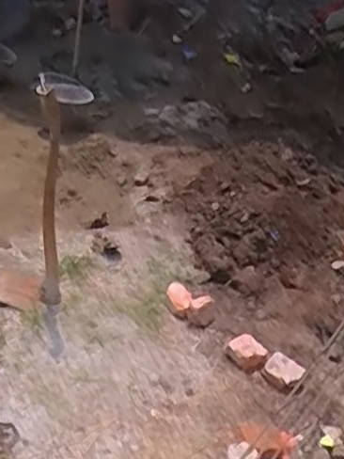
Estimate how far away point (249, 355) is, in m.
1.777
